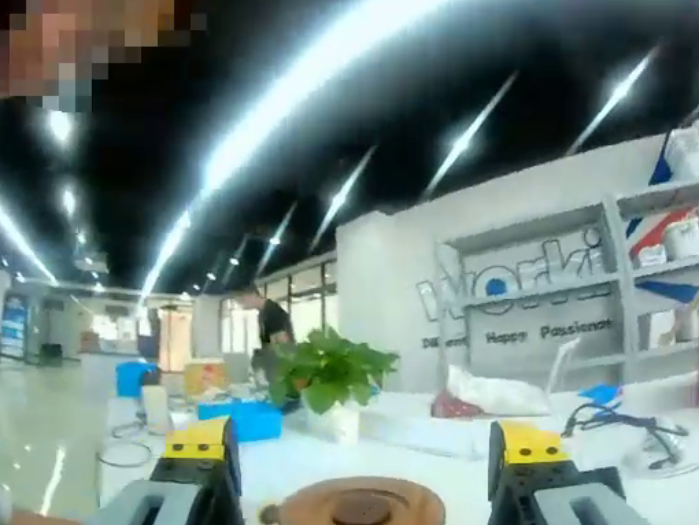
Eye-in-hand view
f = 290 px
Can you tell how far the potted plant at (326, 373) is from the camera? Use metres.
0.76 m

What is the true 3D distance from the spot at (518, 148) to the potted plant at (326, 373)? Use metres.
2.93 m

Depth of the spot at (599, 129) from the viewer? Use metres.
1.84 m

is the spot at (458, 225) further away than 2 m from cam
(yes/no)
yes

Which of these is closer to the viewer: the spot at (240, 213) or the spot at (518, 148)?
the spot at (518, 148)

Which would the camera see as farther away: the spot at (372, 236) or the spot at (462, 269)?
the spot at (372, 236)

